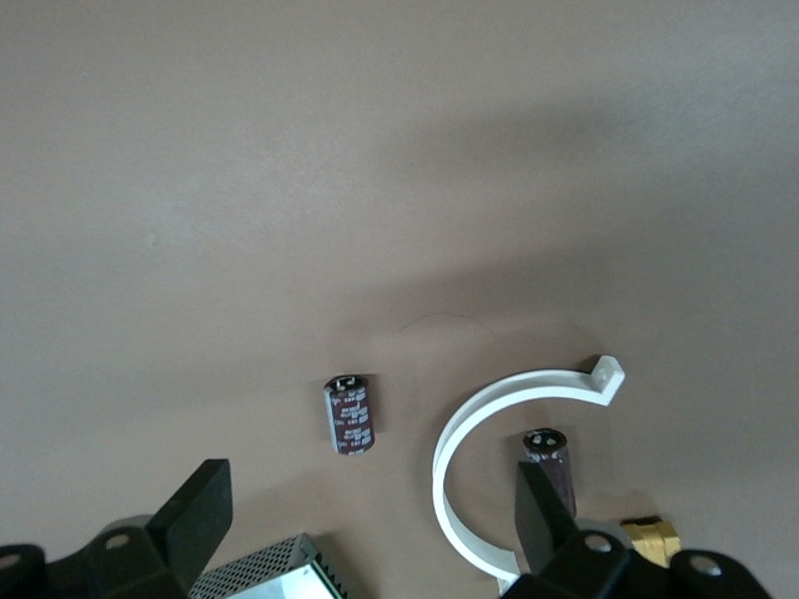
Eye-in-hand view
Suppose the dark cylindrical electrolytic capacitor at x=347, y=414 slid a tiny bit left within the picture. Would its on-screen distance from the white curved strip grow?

yes

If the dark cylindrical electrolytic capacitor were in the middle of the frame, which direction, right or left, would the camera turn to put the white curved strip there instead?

right

